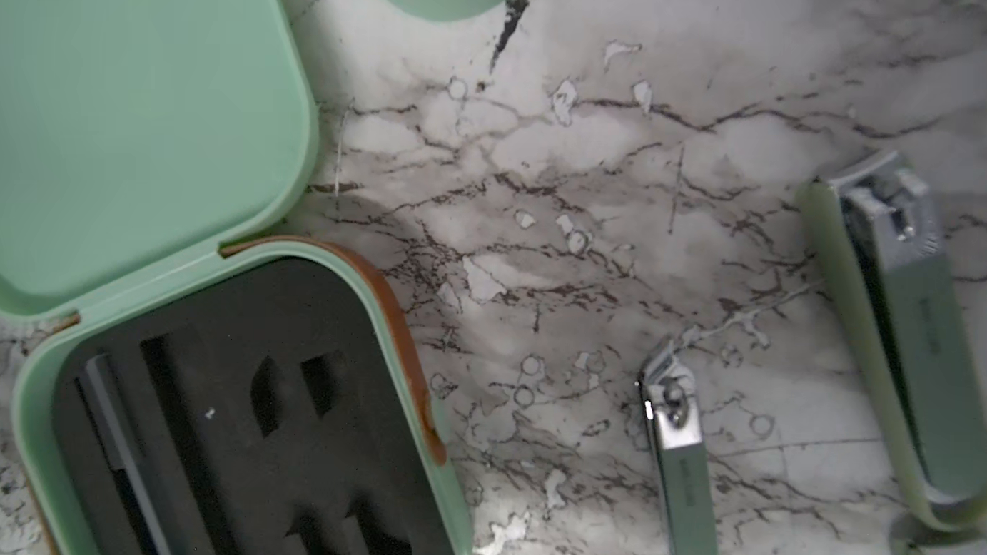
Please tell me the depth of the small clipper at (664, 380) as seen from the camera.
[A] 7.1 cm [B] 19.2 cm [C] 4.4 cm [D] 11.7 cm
[D]
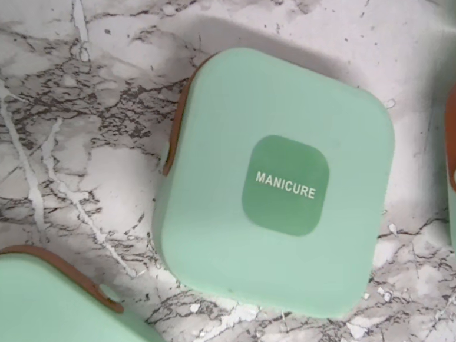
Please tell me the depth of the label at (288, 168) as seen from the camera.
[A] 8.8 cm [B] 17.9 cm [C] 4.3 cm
[B]
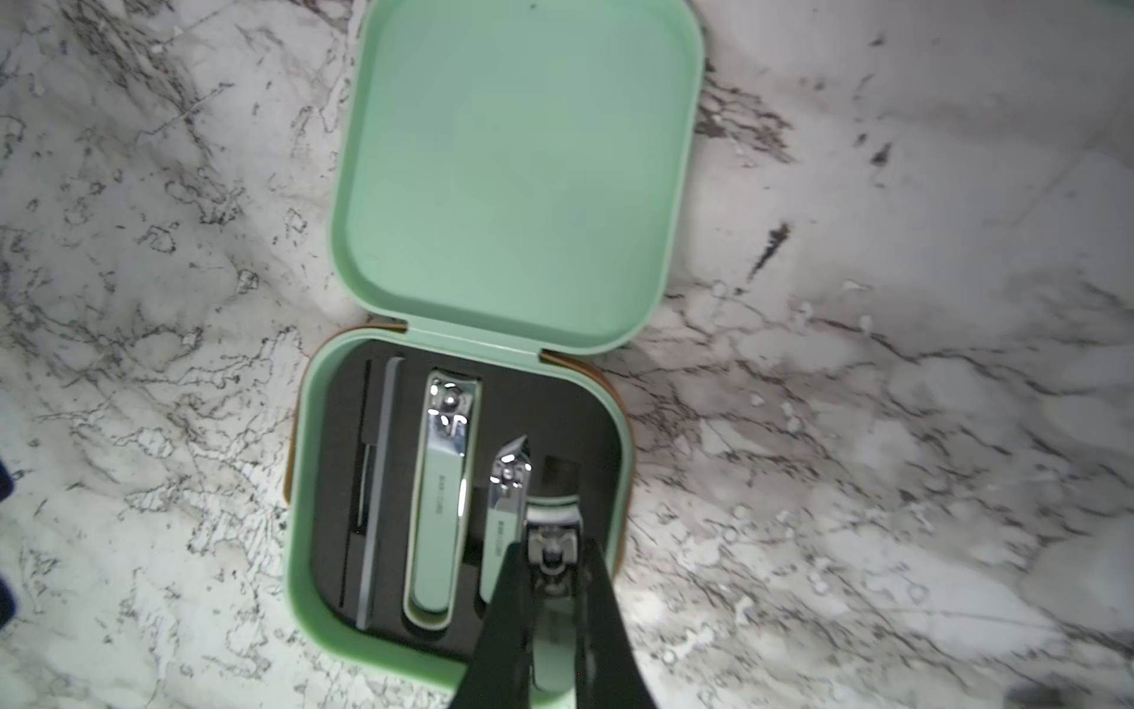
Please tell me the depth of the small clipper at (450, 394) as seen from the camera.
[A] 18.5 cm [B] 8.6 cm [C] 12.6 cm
[C]
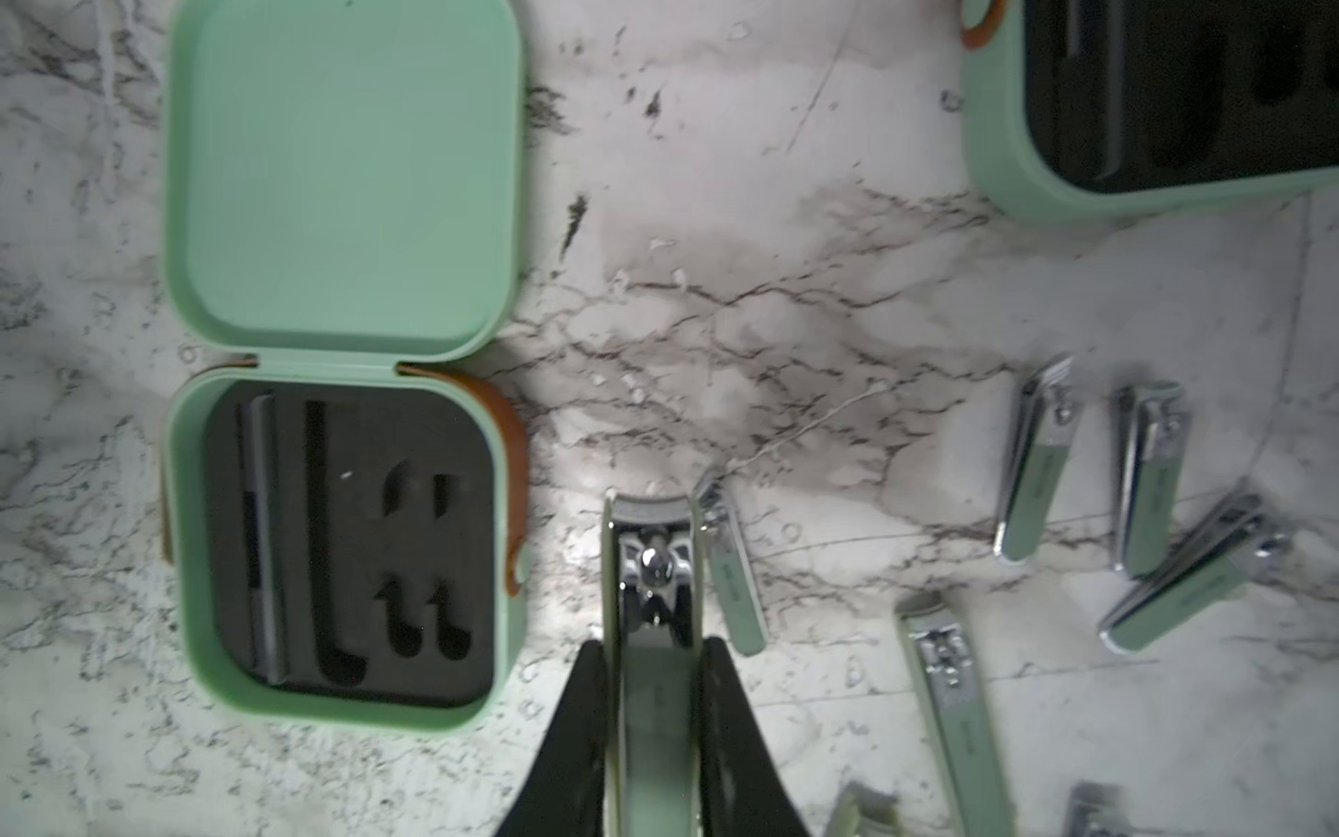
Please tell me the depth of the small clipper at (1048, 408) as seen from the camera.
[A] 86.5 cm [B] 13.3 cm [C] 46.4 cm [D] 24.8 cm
[B]
